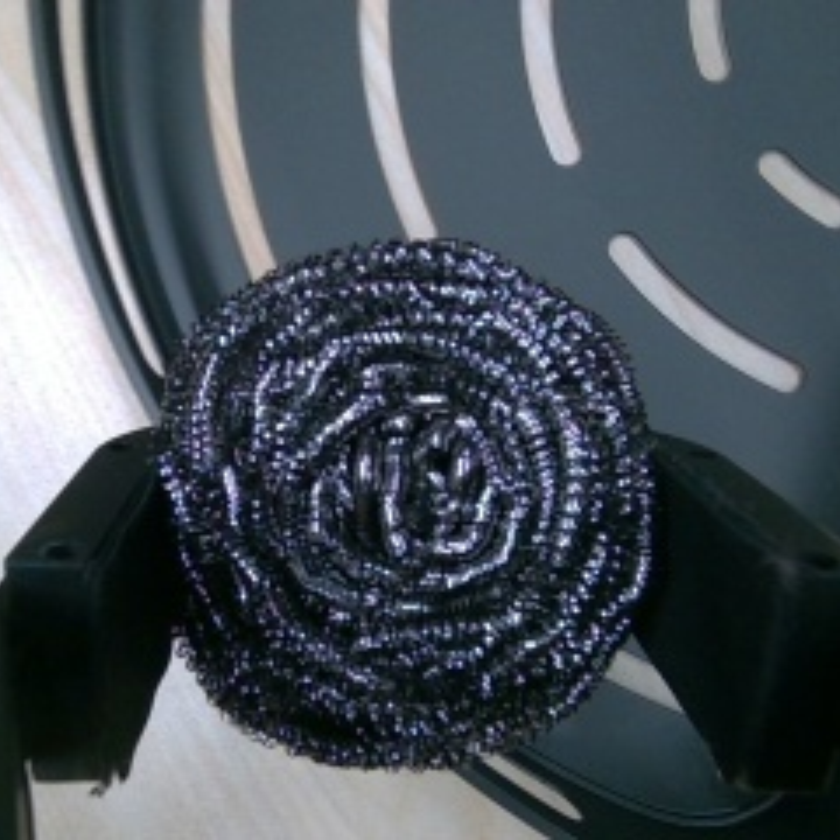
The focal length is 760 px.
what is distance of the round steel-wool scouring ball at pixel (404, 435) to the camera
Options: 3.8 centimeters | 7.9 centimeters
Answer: 7.9 centimeters
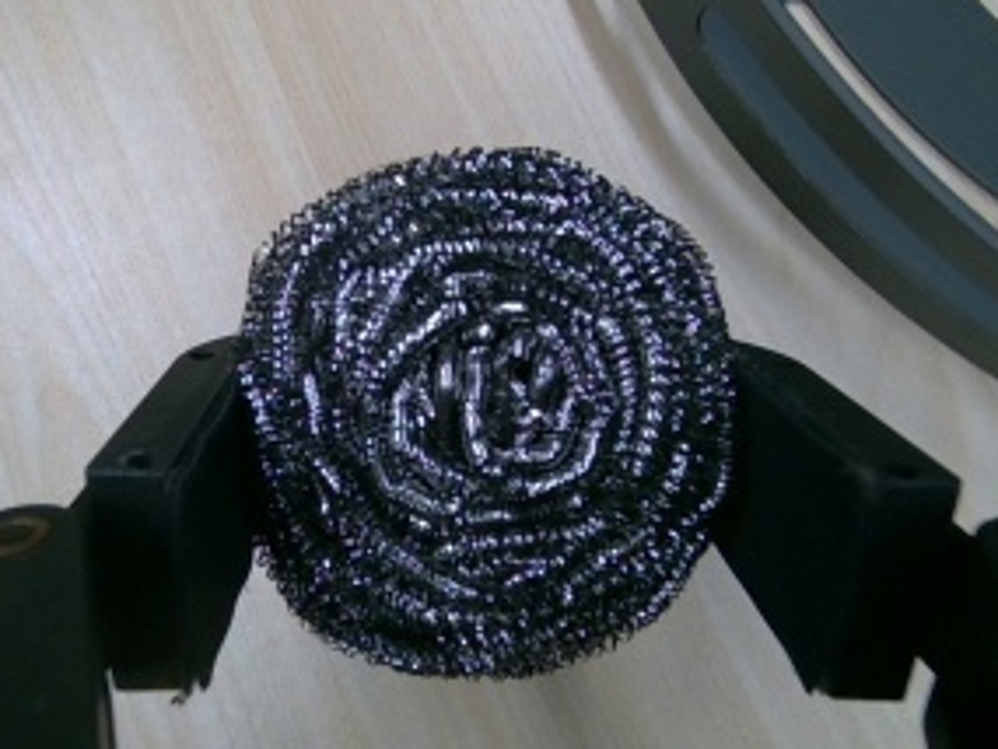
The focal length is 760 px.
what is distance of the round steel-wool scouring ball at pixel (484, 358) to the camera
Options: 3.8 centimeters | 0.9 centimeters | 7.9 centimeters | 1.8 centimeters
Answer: 7.9 centimeters
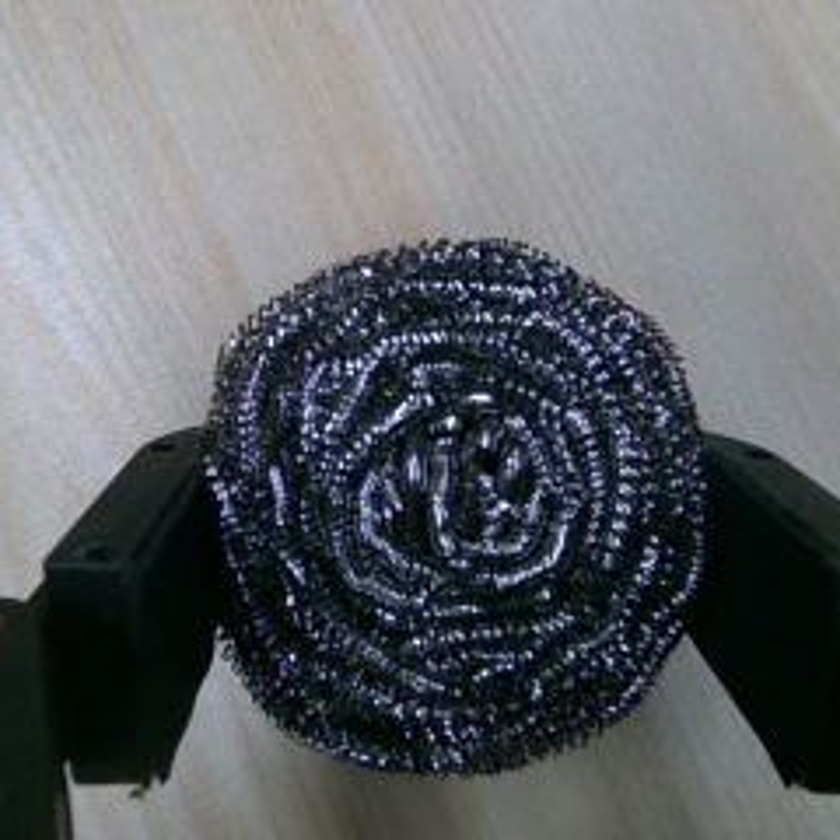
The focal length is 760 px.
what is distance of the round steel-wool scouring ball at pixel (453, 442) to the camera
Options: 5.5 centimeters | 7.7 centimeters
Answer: 7.7 centimeters
